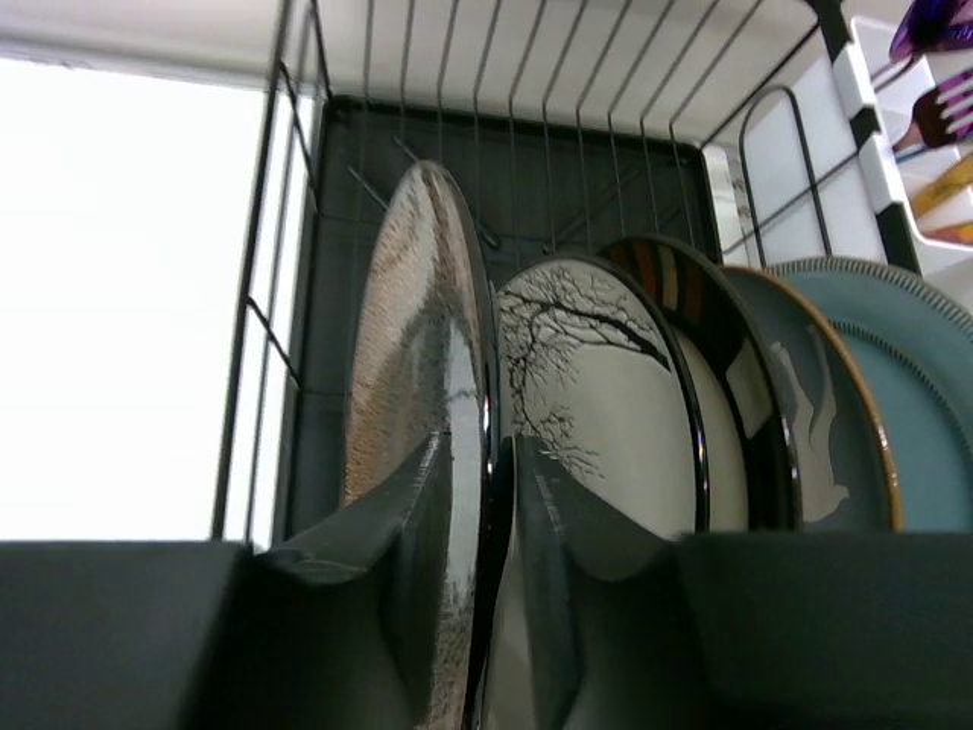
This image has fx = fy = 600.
Input: State the lateral offset of the teal plate seen at [906, 335] with respect to the gripper tips.
Output: 16.8 cm right or so.
